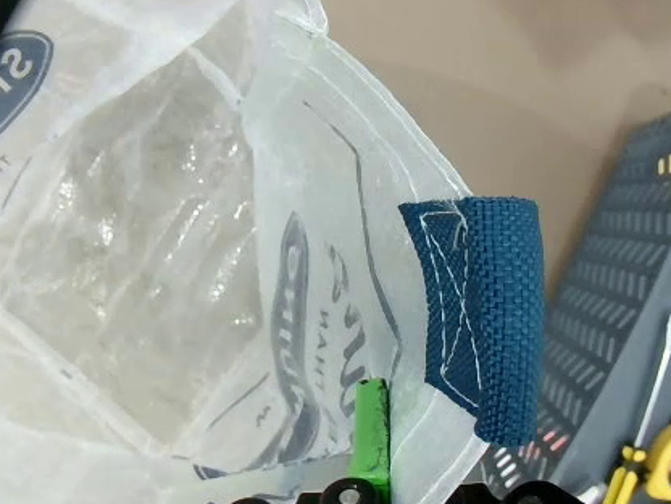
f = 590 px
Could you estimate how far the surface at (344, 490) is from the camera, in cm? The depth is 10.2 centimetres.
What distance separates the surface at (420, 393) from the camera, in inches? 4.5 inches from the camera.
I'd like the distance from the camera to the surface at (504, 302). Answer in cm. 10.0 centimetres.
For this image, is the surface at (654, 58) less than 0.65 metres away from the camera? yep
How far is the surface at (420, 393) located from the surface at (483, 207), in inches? 1.5 inches
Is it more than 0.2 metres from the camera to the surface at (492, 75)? yep
